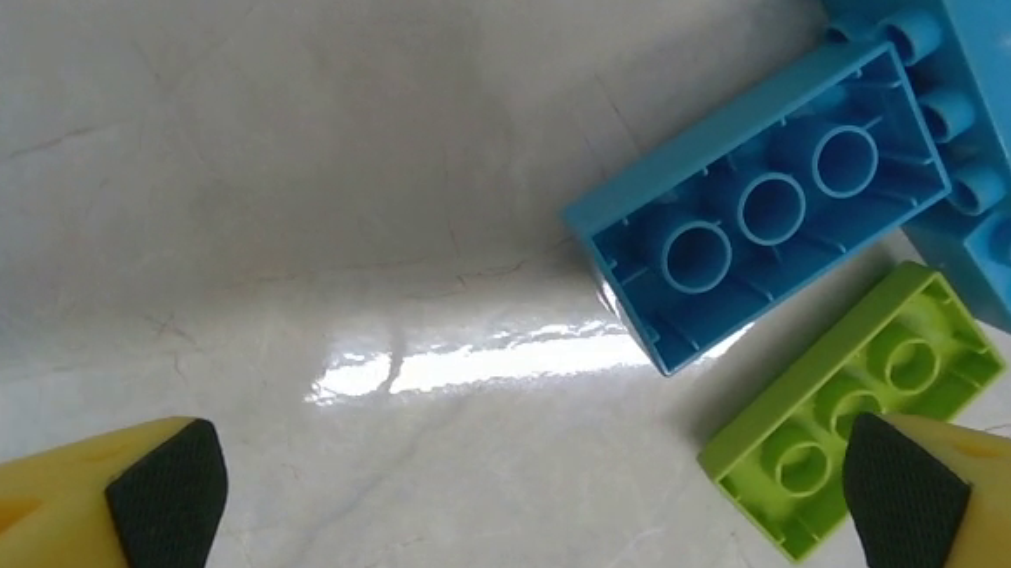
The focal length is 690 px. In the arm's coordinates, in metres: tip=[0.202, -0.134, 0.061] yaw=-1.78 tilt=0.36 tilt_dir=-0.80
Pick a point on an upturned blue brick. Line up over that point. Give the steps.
Upturned blue brick: pixel (766, 206)
Where the gripper would land: (484, 333)
Error right in the image ≈ 0.050 m
Error up in the image ≈ 0.027 m
Image right, in the arm's axes = (cos(yaw), sin(yaw)) = (cos(-1.78), sin(-1.78)) = (-0.208, -0.978)
Image up, in the arm's axes = (-sin(yaw), cos(yaw)) = (0.978, -0.208)
Move = error right × image right + error up × image up = 0.050 × (-0.208, -0.978) + 0.027 × (0.978, -0.208) = (0.016, -0.055) m
New position = tip + move = (0.202, -0.134) + (0.016, -0.055) = (0.218, -0.189) m
Length of the move = √(0.016² + (-0.055)²) = 0.057 m
Already lined up (within 0.02 m)? 0.057 ≥ 0.02, so no
